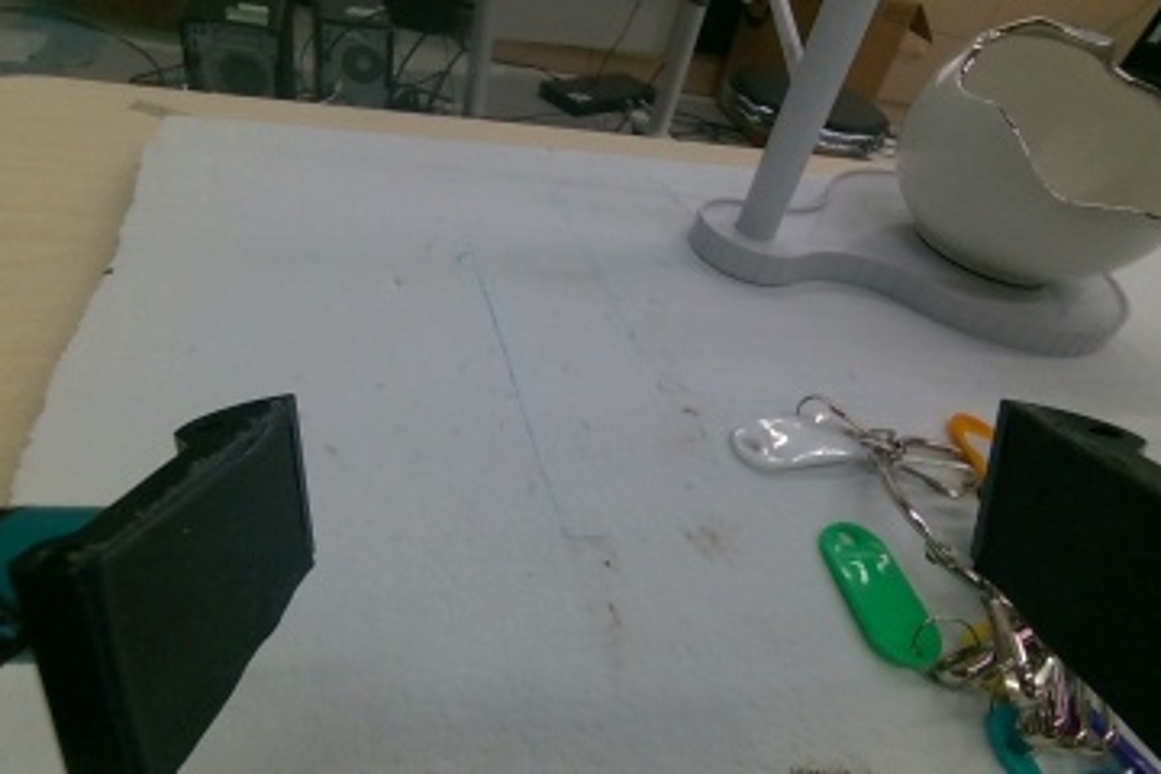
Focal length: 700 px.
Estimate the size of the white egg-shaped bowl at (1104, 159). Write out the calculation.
Real size ≈ 12.6 cm
Opposite edges: (945, 66), (1137, 258)
Apparent size = √((1137 - 945)² + (258 - 66)²) = 272 px
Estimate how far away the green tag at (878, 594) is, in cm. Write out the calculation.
Real size ≈ 4.8 cm
Opposite edges: (835, 522), (922, 669)
Apparent size = √((922 - 835)² + (669 - 522)²) = 171 px
Distance from the camera = focal length × real size / apparent size = 700 × 4.8 / 171 = 19.6 cm
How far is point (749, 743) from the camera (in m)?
0.17
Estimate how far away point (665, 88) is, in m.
2.06
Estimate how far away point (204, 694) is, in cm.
6.6
